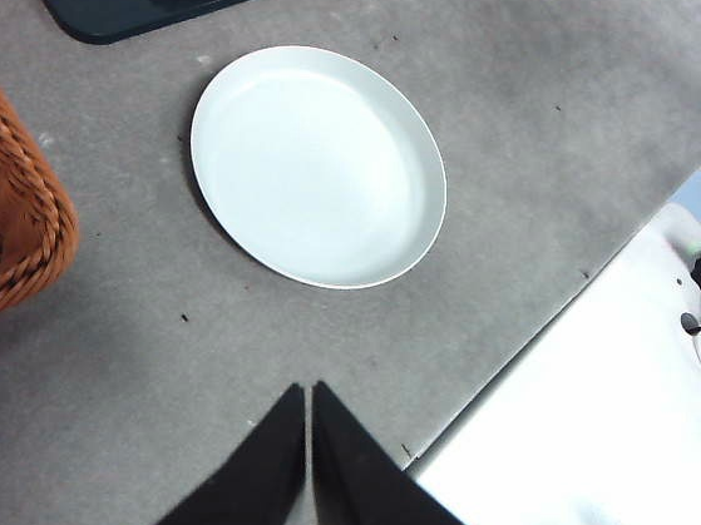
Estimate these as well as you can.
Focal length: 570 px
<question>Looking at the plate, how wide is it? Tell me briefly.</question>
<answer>7.4 in or so.</answer>
